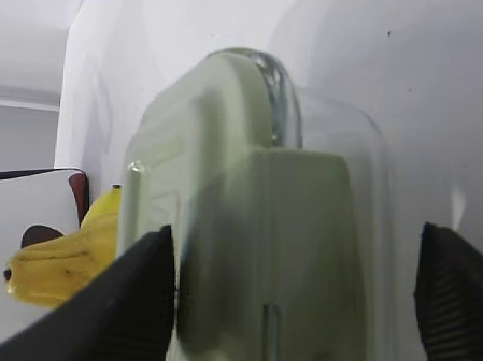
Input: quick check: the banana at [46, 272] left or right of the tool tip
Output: left
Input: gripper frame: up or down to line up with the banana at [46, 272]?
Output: down
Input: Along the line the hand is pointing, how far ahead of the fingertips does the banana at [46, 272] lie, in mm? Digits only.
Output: 115
